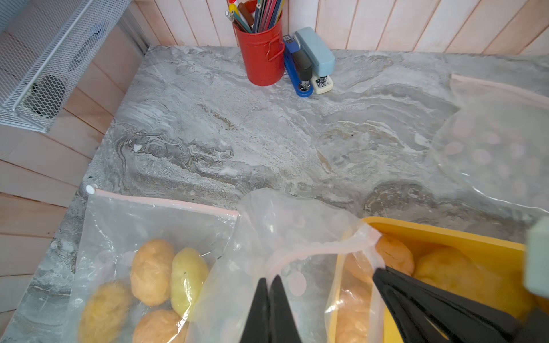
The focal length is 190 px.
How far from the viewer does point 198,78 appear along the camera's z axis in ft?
1.544

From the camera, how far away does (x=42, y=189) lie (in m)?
0.407

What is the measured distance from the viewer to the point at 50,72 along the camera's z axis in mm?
326

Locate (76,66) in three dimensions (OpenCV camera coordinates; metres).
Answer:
(-0.351, -0.186, 0.350)

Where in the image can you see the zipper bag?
[296, 225]

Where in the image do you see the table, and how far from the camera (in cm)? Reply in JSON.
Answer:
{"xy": [237, 133], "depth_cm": 40.3}

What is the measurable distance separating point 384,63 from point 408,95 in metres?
0.089

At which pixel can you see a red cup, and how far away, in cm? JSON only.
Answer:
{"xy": [262, 56], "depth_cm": 37.5}

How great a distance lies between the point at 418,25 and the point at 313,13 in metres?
0.214

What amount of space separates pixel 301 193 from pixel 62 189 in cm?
52.7

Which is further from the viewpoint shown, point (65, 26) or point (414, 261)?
point (65, 26)

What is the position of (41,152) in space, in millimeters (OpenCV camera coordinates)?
(-480, -46, 404)

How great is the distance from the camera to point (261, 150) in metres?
0.384

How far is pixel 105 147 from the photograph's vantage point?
0.437m

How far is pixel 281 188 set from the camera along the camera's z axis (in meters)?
0.354

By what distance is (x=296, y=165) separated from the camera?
364mm

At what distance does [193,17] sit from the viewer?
1.496 feet

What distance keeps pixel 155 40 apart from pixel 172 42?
0.050m

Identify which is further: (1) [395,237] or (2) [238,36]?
(2) [238,36]

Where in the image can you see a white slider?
(90, 188)

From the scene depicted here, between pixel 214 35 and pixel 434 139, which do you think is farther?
pixel 214 35
